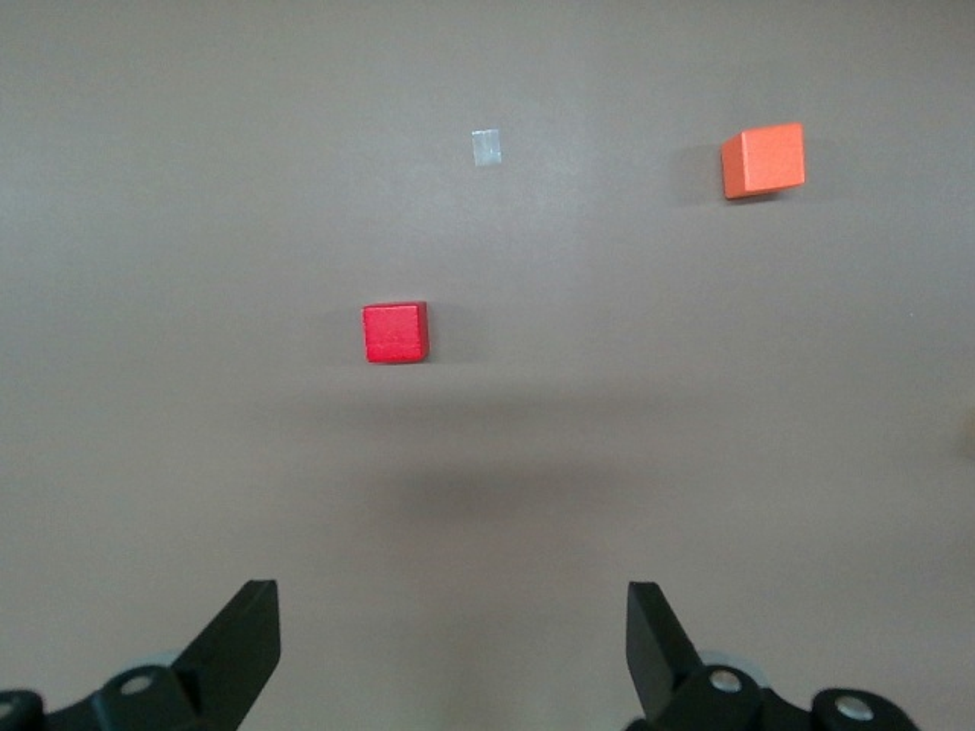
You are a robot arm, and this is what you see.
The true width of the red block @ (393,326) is 5.4 centimeters.
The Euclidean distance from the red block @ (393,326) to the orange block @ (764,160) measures 33.8 centimeters.
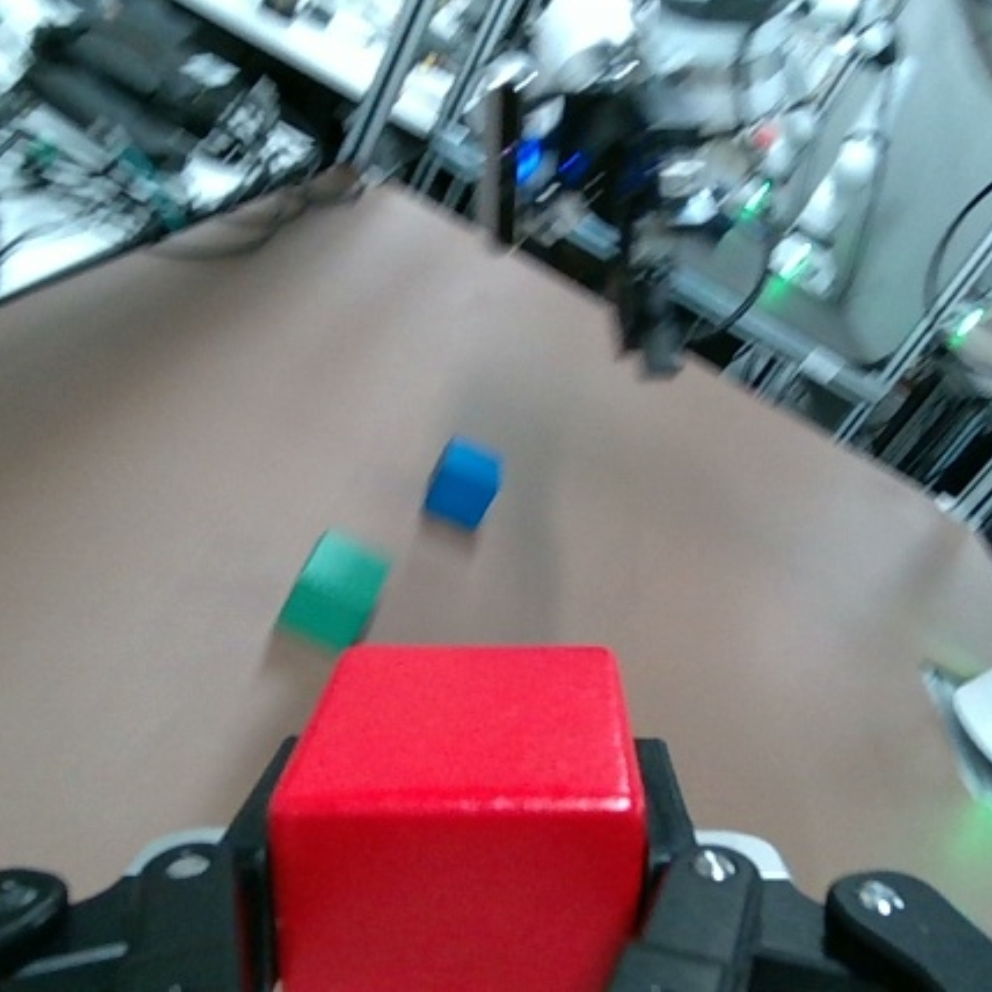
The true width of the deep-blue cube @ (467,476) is 5.4 centimeters.
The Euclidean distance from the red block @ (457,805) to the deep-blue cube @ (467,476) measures 62.5 centimeters.
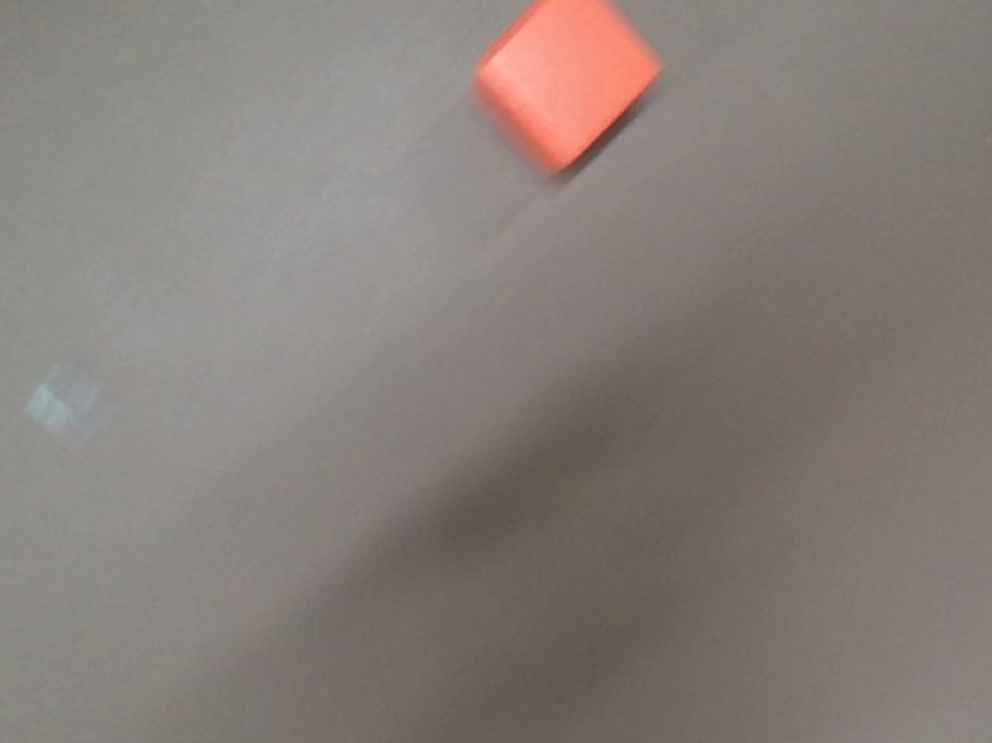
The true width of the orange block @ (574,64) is 5.8 centimeters.
